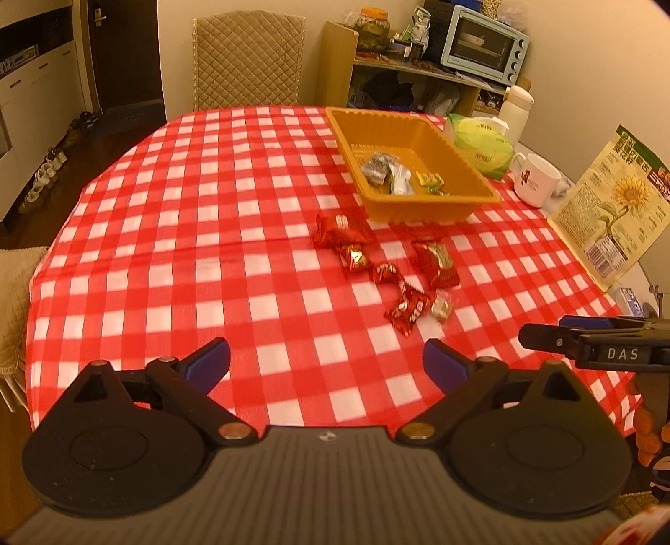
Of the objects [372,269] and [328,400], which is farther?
[372,269]

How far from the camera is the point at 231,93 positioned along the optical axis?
3.247ft

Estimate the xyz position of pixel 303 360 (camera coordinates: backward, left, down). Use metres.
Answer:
(-0.262, 0.020, 0.080)

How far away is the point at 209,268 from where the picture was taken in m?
0.312

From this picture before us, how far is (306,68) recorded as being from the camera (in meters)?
1.168

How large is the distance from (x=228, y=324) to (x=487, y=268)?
12.24 inches

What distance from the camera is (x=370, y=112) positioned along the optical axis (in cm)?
49.4

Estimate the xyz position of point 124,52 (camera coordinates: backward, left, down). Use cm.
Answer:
(-163.9, 159.7, -170.1)

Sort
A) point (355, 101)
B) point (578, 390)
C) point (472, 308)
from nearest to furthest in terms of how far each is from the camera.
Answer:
point (578, 390)
point (472, 308)
point (355, 101)

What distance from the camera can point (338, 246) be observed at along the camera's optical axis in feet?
1.131

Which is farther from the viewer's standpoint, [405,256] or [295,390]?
[405,256]

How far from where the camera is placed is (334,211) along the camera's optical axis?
0.396 metres

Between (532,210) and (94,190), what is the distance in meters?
0.742

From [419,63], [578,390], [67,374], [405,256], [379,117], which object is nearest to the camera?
[578,390]

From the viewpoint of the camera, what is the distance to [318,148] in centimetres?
49.9

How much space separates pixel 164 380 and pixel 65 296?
30.1 cm

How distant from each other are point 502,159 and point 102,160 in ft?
7.150

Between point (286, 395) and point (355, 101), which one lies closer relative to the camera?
point (286, 395)

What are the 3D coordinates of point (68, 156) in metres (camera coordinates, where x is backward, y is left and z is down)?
(-1.591, 1.879, -0.807)

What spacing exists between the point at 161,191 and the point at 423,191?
1.270 ft

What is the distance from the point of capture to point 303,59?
1132 mm

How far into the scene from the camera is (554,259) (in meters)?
0.396

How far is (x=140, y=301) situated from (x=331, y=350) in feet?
0.640
